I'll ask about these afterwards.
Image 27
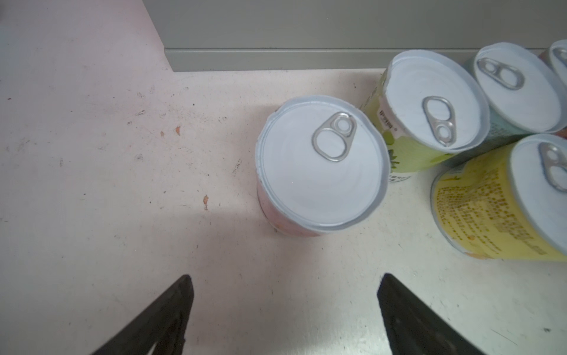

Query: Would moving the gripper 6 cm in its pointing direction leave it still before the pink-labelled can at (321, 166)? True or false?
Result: False
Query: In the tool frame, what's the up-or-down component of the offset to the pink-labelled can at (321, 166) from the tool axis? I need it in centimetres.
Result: 4.3 cm up
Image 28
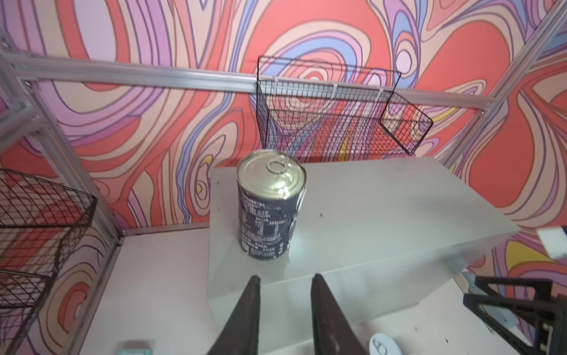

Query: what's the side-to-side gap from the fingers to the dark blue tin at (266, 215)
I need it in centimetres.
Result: 1.6 cm left
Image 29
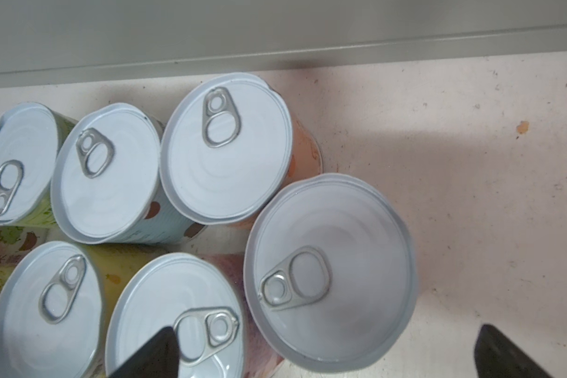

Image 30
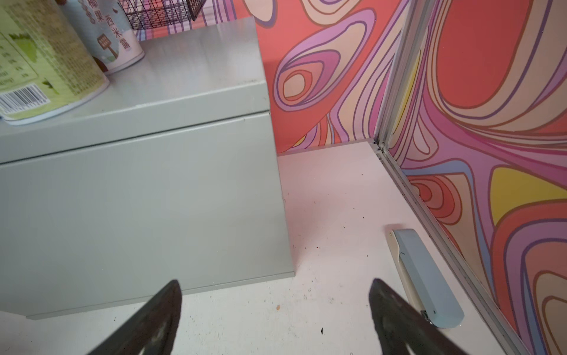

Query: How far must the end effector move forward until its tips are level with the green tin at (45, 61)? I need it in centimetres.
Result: 8.9 cm
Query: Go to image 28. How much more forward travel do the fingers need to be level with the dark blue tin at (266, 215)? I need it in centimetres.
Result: 9.8 cm
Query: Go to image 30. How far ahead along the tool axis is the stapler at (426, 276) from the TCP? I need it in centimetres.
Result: 13.8 cm
